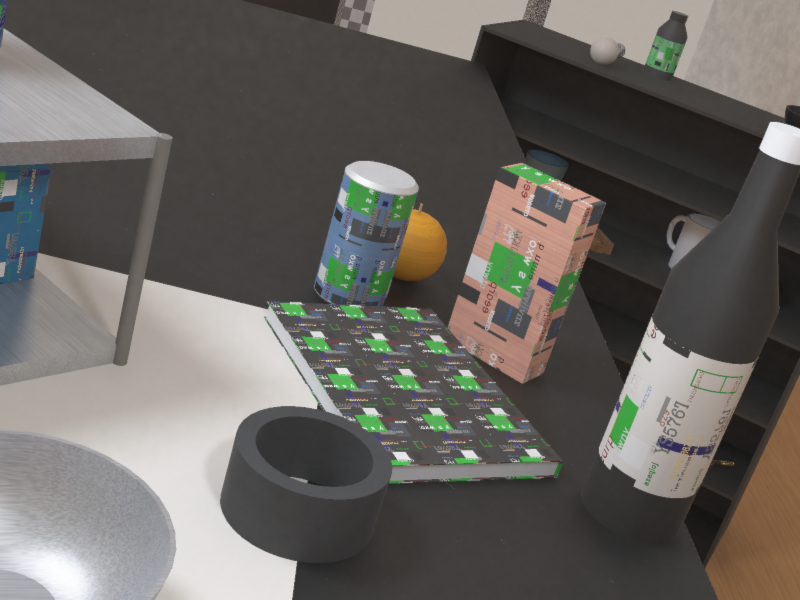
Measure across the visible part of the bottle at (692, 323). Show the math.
Real span ≈ 7.4 cm
Opposite edges: (656, 308), (759, 353)
Apparent span = √((759 - 656)² + (353 - 308)²) = 112 px
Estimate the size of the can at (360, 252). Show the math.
Real span ≈ 12.7 cm
Opposite edges: (347, 304), (385, 164)
Apparent span = √((385 - 347)² + (304 - 164)²) = 145 px
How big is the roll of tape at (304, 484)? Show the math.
Real span ≈ 9.7 cm
Opposite edges: (228, 464), (381, 505)
Apparent span = √((381 - 228)² + (505 - 464)²) = 158 px
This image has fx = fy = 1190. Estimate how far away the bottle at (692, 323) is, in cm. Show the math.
Depth = focal length × real span / apparent span = 1190 × 7.4 / 112 = 78.6 cm
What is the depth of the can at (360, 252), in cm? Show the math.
Depth = focal length × real span / apparent span = 1190 × 12.7 / 145 = 104.2 cm
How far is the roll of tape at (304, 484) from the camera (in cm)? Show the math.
Depth = focal length × real span / apparent span = 1190 × 9.7 / 158 = 73.1 cm
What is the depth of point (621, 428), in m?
0.832
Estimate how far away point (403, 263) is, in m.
1.110
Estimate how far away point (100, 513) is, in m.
0.655
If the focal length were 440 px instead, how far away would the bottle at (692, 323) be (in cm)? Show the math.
Depth = focal length × real span / apparent span = 440 × 7.4 / 112 = 29.1 cm
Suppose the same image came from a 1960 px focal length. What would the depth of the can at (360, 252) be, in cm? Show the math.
Depth = focal length × real span / apparent span = 1960 × 12.7 / 145 = 171.7 cm
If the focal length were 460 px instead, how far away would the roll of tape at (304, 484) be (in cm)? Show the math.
Depth = focal length × real span / apparent span = 460 × 9.7 / 158 = 28.2 cm
